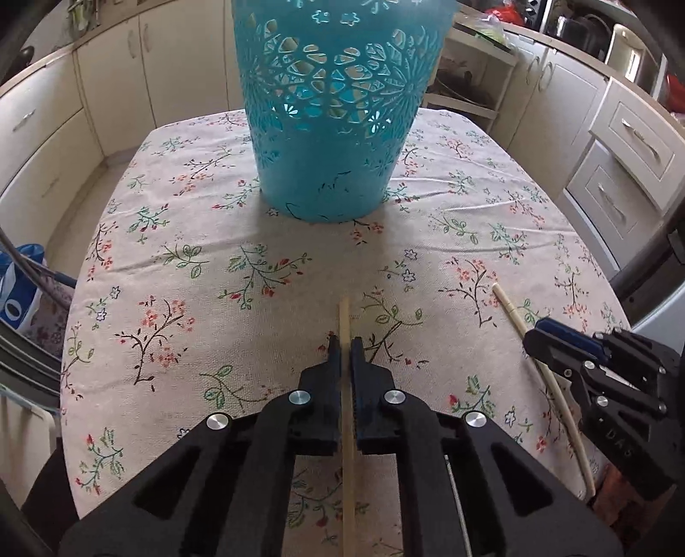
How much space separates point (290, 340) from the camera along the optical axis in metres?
0.13

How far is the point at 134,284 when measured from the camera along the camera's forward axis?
13.4 cm

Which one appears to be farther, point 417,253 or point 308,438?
point 417,253

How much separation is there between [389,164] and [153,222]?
18.1 cm

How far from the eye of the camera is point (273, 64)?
0.09 meters

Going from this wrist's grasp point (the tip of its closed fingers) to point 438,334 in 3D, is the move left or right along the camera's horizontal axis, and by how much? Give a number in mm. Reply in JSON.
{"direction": "right", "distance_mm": 57}

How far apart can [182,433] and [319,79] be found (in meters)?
0.18

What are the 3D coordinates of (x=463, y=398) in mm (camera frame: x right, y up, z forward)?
(66, -65, 121)

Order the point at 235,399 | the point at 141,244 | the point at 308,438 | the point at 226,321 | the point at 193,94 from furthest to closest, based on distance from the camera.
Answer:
the point at 193,94 > the point at 141,244 > the point at 226,321 > the point at 235,399 > the point at 308,438

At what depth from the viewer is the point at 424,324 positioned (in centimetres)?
14.5

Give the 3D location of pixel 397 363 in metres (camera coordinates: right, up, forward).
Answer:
(0.030, -0.044, 0.131)

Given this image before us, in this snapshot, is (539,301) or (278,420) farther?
(539,301)

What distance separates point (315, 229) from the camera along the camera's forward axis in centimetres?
17.8

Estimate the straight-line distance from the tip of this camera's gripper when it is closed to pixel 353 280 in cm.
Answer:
4.4

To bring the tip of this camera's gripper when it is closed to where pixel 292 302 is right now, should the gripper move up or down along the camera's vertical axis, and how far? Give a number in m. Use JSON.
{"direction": "up", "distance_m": 0.022}

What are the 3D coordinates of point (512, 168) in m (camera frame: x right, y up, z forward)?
(0.233, 0.149, 0.280)

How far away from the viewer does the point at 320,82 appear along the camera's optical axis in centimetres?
9.5

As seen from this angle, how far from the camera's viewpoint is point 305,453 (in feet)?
0.22

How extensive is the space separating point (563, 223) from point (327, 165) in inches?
11.52

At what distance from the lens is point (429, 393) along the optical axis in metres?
0.12

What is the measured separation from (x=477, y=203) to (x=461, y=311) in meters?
0.13

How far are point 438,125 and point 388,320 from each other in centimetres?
32.1

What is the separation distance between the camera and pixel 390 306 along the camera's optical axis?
0.491 feet

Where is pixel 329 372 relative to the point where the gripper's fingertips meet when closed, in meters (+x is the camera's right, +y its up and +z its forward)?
(-0.004, 0.000, -0.036)

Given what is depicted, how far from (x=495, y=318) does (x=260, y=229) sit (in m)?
0.17

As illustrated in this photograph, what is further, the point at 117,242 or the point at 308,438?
the point at 117,242

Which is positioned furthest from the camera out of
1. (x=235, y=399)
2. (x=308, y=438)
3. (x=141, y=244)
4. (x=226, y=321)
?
(x=141, y=244)
